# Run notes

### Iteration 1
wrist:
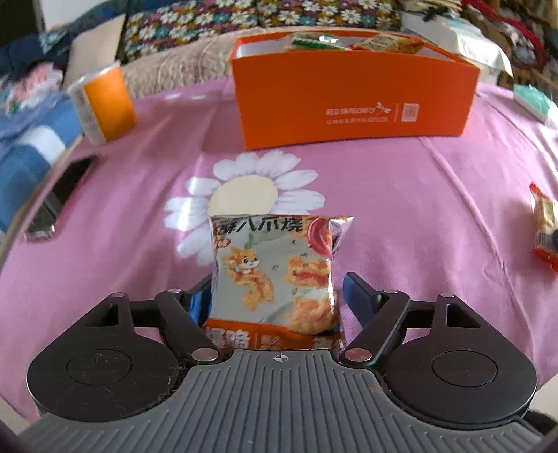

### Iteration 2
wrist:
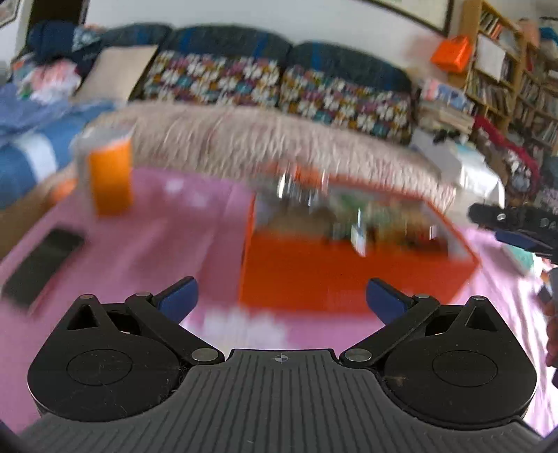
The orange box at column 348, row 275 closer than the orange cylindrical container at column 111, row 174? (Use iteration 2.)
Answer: yes
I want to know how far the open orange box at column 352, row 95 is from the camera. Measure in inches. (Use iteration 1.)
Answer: 9.1 in
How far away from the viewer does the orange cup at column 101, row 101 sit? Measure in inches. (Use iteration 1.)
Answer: 11.8 in
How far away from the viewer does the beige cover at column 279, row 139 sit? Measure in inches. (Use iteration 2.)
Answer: 33.5 in
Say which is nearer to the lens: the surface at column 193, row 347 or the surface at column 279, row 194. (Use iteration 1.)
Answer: the surface at column 193, row 347
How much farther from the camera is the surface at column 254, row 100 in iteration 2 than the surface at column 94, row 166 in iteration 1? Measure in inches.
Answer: 35.2 in
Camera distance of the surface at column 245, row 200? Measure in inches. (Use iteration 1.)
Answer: 8.8 in
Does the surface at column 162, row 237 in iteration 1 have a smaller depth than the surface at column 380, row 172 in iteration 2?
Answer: yes
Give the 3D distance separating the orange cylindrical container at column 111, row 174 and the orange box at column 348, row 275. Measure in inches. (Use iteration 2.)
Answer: 13.5 in
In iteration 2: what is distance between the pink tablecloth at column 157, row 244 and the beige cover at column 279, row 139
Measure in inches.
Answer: 24.9 in
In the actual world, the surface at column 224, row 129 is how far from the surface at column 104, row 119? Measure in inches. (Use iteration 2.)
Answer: 19.3 in
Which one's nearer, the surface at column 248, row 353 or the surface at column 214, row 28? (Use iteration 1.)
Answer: the surface at column 248, row 353
